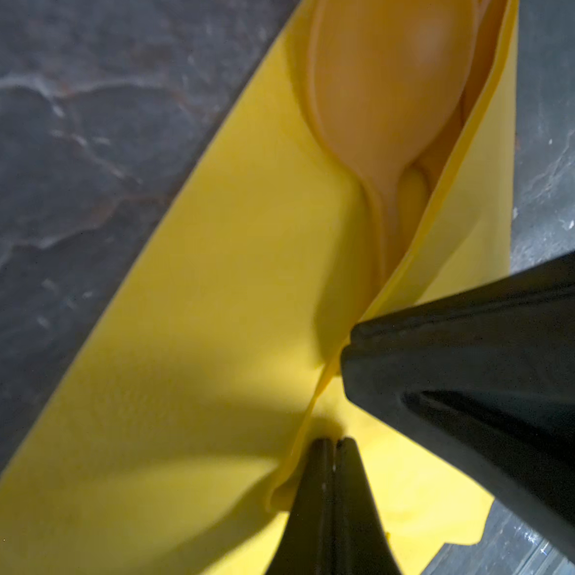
the napkin @ x=170, y=394 left/right of gripper: left
sensor-to-napkin @ x=170, y=394 distance (millimeters): 69
in-hand camera vertical offset from the gripper's centerline to the napkin @ x=170, y=394 (millimeters): 35 up
